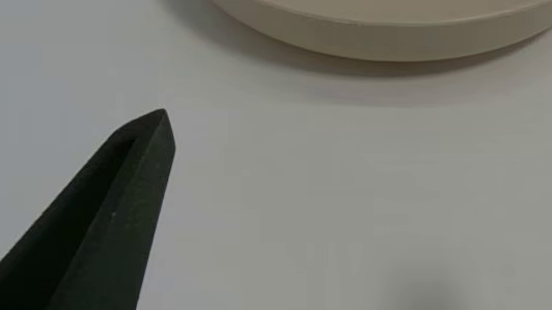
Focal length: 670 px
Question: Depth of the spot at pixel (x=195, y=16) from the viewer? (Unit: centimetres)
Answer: I'd estimate 31.1 centimetres.

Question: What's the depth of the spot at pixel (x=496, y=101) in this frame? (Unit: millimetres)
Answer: Close to 255 millimetres.

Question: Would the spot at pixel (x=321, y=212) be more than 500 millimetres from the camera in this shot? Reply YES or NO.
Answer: NO

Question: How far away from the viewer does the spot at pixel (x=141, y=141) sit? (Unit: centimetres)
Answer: 11.3 centimetres from the camera.

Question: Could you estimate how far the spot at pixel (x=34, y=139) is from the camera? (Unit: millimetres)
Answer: About 266 millimetres from the camera.

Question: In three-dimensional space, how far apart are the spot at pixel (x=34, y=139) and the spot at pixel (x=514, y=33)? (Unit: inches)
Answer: Straight line: 7.4 inches.

